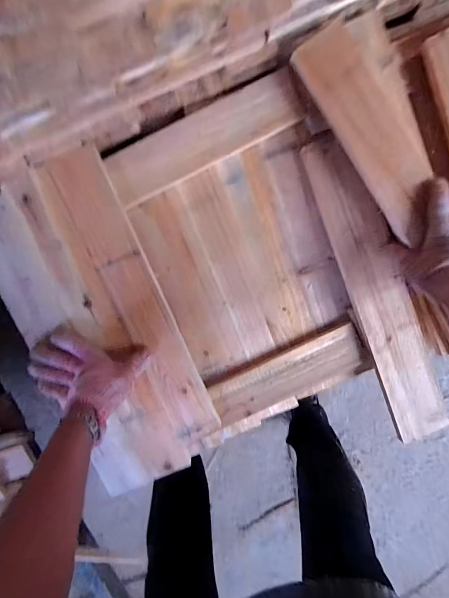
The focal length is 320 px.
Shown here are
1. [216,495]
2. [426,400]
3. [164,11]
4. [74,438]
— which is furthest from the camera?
[216,495]

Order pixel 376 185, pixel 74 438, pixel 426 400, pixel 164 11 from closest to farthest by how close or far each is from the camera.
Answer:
pixel 164 11 < pixel 74 438 < pixel 376 185 < pixel 426 400

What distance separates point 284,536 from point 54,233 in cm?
117.6

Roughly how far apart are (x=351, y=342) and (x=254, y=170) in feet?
1.048

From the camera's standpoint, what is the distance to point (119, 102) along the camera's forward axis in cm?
42.4

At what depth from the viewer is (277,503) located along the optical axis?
1056mm

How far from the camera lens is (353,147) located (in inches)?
17.30

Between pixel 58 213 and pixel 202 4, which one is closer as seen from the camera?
pixel 202 4

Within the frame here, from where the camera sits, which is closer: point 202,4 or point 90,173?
point 202,4

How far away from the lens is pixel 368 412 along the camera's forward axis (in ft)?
3.413

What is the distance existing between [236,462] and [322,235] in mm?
827

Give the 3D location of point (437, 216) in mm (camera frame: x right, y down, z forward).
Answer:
(286, -111, 437)

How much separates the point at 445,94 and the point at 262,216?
0.977 feet

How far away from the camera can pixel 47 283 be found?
498 mm

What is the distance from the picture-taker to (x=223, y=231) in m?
0.519

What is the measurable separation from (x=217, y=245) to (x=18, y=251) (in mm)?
303

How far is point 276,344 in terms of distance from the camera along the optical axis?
1.800 feet

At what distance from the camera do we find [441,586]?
3.703ft

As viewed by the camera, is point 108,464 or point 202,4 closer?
point 202,4

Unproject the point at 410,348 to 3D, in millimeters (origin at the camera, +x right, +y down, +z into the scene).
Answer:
(297, 79, 518)

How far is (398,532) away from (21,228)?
1.409 metres

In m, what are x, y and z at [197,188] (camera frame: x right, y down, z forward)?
(-0.042, -0.173, 0.507)

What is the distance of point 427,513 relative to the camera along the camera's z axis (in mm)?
1088
